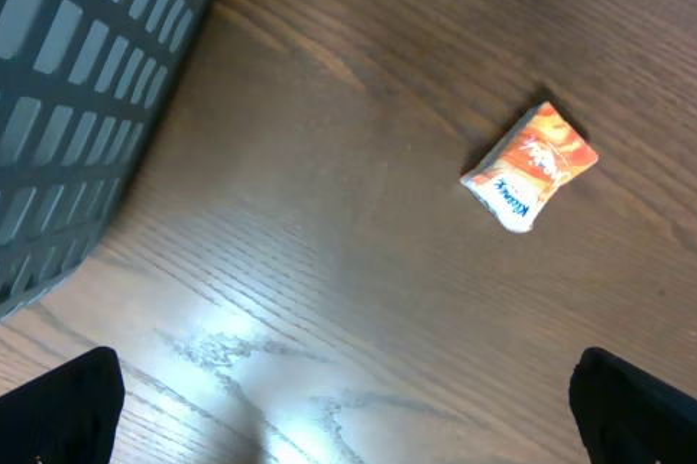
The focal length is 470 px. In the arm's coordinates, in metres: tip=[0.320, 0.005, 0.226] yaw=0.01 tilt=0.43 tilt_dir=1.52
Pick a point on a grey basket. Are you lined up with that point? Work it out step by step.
Grey basket: at (33, 33)
Where the gripper would land: (331, 245)
Error right in the picture ≈ -0.098 m
Error up in the picture ≈ 0.086 m
Picture right, in the arm's axes = (cos(yaw), sin(yaw)) = (cos(0.01), sin(0.01)) = (1.000, 0.010)
Picture up, in the arm's axes = (-sin(yaw), cos(yaw)) = (-0.010, 1.000)
Move = error right × picture right + error up × picture up = -0.098 × (1.000, 0.010) + 0.086 × (-0.010, 1.000) = (-0.099, 0.085) m
New position = tip + move = (0.320, 0.005) + (-0.099, 0.085) = (0.221, 0.090) m
Length of the move = √((-0.099)² + 0.085²) = 0.130 m
Lined up (within 0.02 m)? 0.130 ≥ 0.02, so no
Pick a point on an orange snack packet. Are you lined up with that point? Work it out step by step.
Orange snack packet: at (541, 155)
Where the gripper would land: (331, 245)
Error right in the picture ≈ 0.132 m
Error up in the picture ≈ 0.063 m
Picture right, in the arm's axes = (cos(yaw), sin(yaw)) = (cos(0.01), sin(0.01)) = (1.000, 0.010)
Picture up, in the arm's axes = (-sin(yaw), cos(yaw)) = (-0.010, 1.000)
Move = error right × picture right + error up × picture up = 0.132 × (1.000, 0.010) + 0.063 × (-0.010, 1.000) = (0.131, 0.064) m
New position = tip + move = (0.320, 0.005) + (0.131, 0.064) = (0.451, 0.069) m
Length of the move = √(0.131² + 0.064²) = 0.146 m
Lined up (within 0.02 m)? 0.146 ≥ 0.02, so no
